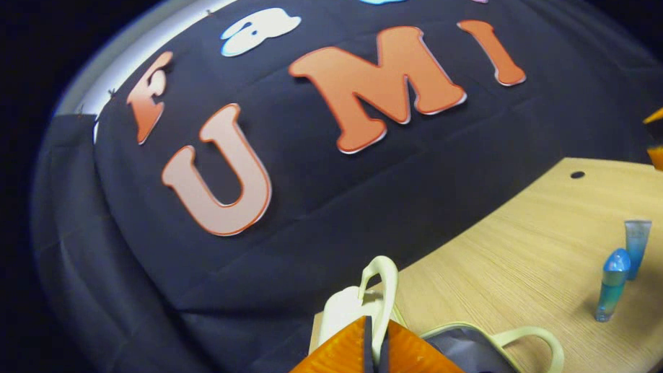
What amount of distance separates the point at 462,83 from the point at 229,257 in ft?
3.01

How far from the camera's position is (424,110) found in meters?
0.56

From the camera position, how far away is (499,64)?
0.51 metres

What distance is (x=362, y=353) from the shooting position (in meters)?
0.08

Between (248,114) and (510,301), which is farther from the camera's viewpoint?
(248,114)

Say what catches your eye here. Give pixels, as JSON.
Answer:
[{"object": "blue-green clear bottle", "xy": [611, 285]}]

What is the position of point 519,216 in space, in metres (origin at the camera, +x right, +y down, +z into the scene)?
(0.571, 0.085, 0.530)

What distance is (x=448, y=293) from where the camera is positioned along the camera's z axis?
459 mm

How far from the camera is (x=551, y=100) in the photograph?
50.1 centimetres

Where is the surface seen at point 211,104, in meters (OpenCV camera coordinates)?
(-0.368, -0.288, 0.586)

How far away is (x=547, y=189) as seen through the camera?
529 mm

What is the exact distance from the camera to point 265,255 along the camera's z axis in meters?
0.64

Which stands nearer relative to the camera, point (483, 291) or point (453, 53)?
point (483, 291)

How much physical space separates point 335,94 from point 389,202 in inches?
13.99

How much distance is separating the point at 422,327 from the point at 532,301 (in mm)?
264

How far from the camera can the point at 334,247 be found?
2.057 feet

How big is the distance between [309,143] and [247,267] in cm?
45.2

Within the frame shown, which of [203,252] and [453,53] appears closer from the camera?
[453,53]
